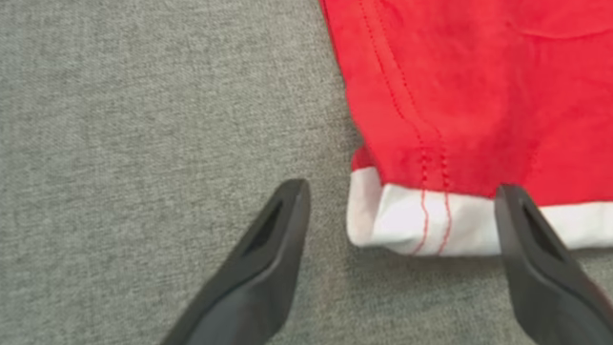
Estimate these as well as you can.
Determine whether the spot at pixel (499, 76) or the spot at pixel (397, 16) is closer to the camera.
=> Pretty sure it's the spot at pixel (499, 76).
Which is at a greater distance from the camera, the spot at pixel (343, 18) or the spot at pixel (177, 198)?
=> The spot at pixel (343, 18), by depth.
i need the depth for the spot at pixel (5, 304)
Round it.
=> Close to 5 inches.
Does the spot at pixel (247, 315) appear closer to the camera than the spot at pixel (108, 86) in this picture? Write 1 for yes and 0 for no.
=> 1
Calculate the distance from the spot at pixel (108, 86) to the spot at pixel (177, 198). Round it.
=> 2 inches or so.
